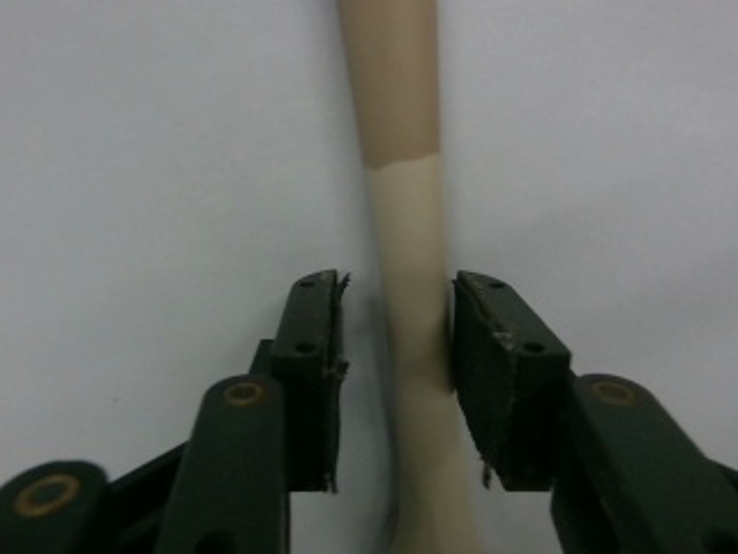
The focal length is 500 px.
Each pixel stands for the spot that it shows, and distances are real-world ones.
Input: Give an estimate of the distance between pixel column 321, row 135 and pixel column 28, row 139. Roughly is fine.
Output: ~6 centimeters.
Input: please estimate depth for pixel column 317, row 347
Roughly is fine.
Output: ~7 centimeters.
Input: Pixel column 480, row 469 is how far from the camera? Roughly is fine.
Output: ~10 centimeters.
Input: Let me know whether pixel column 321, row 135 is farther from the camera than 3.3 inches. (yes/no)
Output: Yes.
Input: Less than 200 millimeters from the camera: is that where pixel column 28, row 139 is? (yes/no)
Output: Yes.
